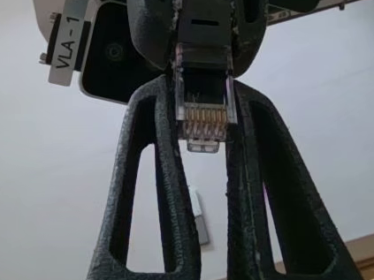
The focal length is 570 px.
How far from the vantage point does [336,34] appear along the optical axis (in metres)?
1.845

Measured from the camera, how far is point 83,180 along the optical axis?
1.752 m

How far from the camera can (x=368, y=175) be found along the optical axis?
1.573 m

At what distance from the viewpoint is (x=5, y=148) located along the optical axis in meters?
1.888

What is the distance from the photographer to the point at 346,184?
5.216 ft

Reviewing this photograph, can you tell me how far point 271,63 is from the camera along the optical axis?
1878mm

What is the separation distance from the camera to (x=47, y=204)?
1.767m
